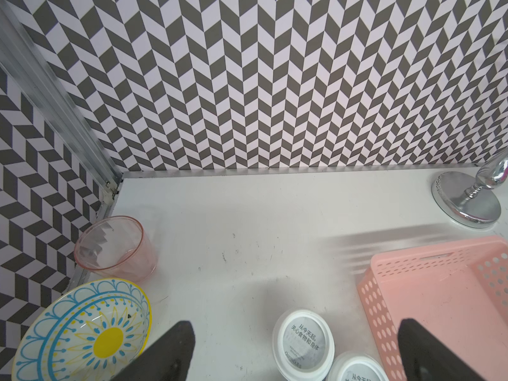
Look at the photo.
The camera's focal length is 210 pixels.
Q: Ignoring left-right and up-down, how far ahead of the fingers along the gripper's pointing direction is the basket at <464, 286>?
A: That'd be 21.4 centimeters.
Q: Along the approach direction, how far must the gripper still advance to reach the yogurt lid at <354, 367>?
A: 6.9 centimeters forward.
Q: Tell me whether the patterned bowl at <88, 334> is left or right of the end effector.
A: Left.
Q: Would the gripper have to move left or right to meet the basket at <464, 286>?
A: Confirmed: right.
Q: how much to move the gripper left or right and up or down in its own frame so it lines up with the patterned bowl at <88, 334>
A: Go 24.2 centimeters left and 17.2 centimeters down.
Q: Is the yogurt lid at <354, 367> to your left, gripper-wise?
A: No
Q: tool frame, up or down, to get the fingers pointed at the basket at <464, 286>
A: To aim directly at the basket at <464, 286>, the end effector must shift, in its own frame, down.
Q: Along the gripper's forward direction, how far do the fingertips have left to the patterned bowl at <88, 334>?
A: I'd say 10.5 centimeters.
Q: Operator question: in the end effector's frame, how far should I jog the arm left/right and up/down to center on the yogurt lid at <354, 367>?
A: The gripper should go 8.1 centimeters right and 17.0 centimeters down.
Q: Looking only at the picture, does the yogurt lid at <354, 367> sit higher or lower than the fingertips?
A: The yogurt lid at <354, 367> is lower in the picture.
